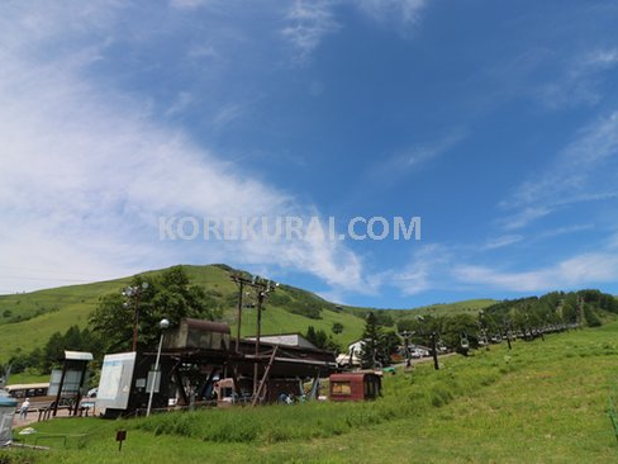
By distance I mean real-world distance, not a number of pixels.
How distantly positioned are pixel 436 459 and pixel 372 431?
6.83 metres

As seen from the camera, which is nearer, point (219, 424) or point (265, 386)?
point (219, 424)

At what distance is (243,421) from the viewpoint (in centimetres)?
1827

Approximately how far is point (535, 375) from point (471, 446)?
24.8 m

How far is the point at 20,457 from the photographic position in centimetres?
1278

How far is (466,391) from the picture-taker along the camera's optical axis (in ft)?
101

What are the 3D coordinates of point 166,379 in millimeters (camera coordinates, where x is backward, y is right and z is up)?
(-30076, -10535, -10945)

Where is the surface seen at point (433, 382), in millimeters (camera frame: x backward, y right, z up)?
(-34155, 10005, -12247)

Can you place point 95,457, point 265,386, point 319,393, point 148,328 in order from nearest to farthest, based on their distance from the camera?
point 95,457 < point 265,386 < point 319,393 < point 148,328

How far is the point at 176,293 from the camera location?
51493mm

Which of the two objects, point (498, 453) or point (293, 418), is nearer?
point (498, 453)

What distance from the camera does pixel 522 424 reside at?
62.6 ft

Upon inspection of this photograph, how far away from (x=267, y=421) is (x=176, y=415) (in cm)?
520

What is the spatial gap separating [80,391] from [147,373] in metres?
8.45

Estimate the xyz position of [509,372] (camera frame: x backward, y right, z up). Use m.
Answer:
(-40.28, 18.87, -13.36)

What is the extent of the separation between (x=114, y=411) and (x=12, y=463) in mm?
18027

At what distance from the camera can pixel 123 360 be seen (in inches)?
1150

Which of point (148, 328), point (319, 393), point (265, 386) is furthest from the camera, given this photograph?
point (148, 328)

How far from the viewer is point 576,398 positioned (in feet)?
78.1

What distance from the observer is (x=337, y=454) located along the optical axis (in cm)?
1397

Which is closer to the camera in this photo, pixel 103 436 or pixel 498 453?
pixel 498 453

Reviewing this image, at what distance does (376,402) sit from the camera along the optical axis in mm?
25575

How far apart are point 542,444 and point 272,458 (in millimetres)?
9633
